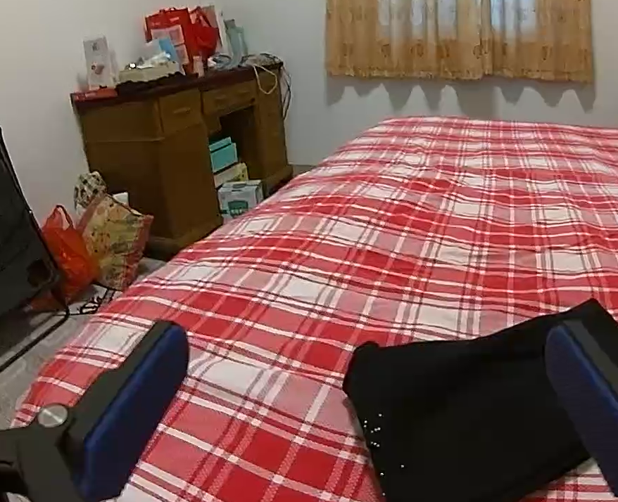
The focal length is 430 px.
(1) In the actual world, the point at x=279, y=145 is how far from the wooden desk near x=181, y=136 (m)?
Solution: 0.85
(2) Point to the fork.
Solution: no fork in view
(3) Give the pixel coordinates of the red plaid bed.
Solution: x=519, y=227
